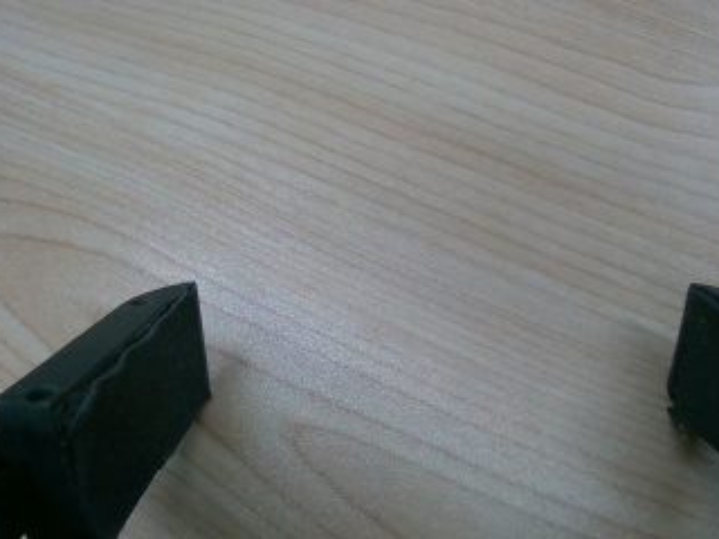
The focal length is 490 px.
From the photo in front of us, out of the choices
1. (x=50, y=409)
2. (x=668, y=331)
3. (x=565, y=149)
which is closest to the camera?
(x=50, y=409)

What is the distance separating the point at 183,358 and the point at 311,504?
3.5cm

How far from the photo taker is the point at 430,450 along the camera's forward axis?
0.297ft

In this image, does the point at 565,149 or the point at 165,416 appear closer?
the point at 165,416

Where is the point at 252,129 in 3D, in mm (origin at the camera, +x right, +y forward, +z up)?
(-28, 129, 37)

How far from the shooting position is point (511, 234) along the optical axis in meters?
0.110

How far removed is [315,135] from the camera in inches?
5.00

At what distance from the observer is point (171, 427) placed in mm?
77

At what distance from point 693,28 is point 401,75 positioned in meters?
0.089

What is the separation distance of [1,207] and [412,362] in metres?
0.106

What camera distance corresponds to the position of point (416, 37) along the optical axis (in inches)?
5.60

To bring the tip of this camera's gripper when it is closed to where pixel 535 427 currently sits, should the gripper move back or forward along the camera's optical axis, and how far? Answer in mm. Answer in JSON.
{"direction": "back", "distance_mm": 21}

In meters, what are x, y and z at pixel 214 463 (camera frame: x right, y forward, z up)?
(-0.027, 0.093, -0.036)

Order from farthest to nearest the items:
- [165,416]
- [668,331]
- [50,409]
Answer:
[668,331]
[165,416]
[50,409]

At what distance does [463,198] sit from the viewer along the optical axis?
11.5 centimetres

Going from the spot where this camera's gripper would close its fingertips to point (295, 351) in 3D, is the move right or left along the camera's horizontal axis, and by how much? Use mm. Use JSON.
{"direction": "left", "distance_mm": 29}

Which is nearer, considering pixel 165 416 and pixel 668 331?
pixel 165 416

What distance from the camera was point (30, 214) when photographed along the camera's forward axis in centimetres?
12.2

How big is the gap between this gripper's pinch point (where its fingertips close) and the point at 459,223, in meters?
0.018

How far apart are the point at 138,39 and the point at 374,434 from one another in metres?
0.133

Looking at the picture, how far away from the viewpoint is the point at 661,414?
90mm

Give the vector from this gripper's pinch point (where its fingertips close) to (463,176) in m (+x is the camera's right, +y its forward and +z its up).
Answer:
(0.009, 0.007, 0.029)

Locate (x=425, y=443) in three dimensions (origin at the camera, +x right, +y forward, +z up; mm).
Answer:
(13, 91, -33)

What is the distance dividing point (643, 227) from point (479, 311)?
0.045 meters

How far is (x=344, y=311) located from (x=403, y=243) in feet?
0.068

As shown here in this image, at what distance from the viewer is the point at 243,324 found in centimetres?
10.5

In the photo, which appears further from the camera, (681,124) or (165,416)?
(681,124)
